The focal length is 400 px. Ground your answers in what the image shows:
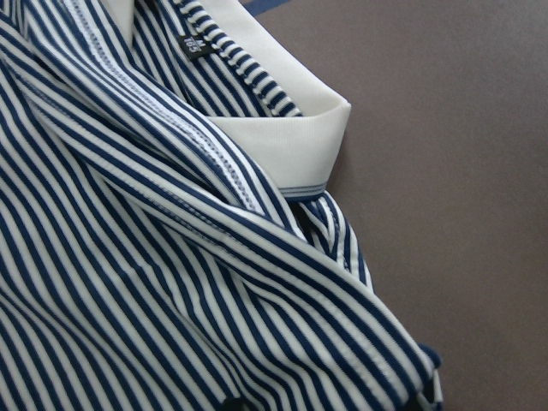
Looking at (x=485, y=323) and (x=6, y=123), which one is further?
(x=6, y=123)

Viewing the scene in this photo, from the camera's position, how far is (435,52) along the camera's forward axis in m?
0.201

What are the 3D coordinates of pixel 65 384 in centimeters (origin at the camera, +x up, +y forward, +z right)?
(-7.1, 15.4, -8.2)

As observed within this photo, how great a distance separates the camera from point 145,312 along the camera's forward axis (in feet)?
0.516

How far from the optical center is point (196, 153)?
16.0 centimetres

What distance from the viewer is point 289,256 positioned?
0.475ft

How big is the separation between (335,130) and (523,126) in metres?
0.092

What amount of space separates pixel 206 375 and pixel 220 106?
0.391 feet

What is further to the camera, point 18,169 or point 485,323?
point 18,169

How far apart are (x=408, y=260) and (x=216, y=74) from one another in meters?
0.124

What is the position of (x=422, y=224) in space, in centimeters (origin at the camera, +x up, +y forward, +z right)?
(-0.9, 17.4, 6.5)

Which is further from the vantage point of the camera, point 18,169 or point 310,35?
point 310,35

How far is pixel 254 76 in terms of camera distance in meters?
0.187

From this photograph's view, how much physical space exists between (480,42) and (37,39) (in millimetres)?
216

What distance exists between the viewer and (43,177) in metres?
0.178

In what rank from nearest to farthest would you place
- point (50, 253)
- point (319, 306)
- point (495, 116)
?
point (319, 306) → point (50, 253) → point (495, 116)

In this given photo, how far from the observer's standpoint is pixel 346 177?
7.17 inches

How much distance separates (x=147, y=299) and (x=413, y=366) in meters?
0.103

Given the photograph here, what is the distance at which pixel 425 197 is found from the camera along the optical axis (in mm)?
178

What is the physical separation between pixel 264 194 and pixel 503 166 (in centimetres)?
11.1

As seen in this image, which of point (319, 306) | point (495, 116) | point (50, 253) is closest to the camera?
point (319, 306)

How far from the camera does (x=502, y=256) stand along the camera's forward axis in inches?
6.61

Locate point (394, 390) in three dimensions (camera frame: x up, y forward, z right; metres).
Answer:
(-0.063, 0.133, 0.040)
